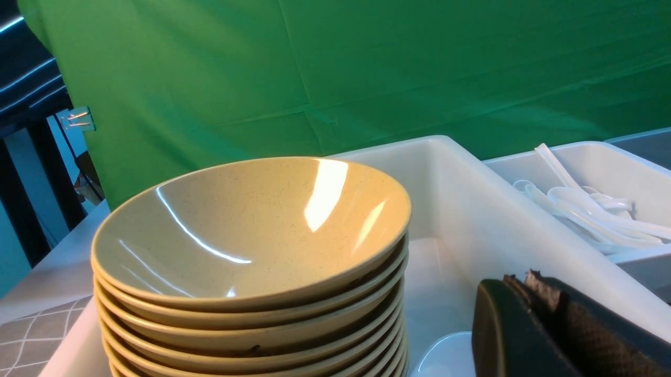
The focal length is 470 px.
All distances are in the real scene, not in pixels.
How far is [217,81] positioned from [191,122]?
7.4 centimetres

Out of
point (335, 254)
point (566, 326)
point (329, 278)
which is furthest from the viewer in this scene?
point (335, 254)

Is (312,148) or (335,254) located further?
(312,148)

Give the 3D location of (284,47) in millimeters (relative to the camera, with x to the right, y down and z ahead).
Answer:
(-73, -204, 660)

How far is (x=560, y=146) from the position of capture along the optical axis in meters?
0.72

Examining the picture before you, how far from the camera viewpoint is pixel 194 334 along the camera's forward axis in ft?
0.81

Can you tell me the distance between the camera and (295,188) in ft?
1.41

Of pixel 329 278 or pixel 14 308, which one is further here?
pixel 14 308

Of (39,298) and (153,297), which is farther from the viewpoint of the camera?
(39,298)

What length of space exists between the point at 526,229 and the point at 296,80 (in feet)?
1.31

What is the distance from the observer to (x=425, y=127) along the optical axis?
28.04 inches

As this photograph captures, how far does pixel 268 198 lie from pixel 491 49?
0.42m

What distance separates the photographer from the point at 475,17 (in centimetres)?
65.0

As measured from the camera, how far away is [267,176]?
1.434 feet

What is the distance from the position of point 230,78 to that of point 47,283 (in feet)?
1.58

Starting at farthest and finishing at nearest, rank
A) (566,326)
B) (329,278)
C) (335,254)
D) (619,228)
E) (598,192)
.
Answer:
(598,192)
(619,228)
(335,254)
(329,278)
(566,326)

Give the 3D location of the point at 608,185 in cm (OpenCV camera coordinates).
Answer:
(37.2, -1.2, 65.3)

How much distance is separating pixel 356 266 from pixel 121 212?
0.20 meters

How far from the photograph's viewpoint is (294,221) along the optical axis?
1.373 ft

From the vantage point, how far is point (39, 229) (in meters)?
1.15

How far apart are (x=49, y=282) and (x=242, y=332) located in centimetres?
72.0

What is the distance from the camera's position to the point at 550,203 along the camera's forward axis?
23.55 inches

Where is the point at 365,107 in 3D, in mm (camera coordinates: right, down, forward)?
(40, -129, 697)
